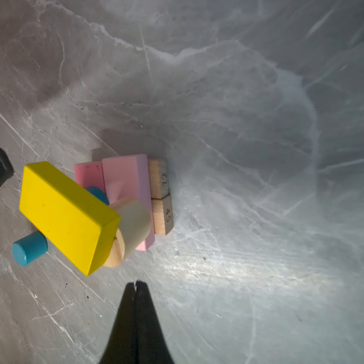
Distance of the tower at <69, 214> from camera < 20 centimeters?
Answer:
Yes
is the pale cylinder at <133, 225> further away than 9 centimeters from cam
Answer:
Yes
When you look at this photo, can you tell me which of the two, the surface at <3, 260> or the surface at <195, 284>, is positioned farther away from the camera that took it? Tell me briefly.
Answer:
The surface at <3, 260> sits farther back.
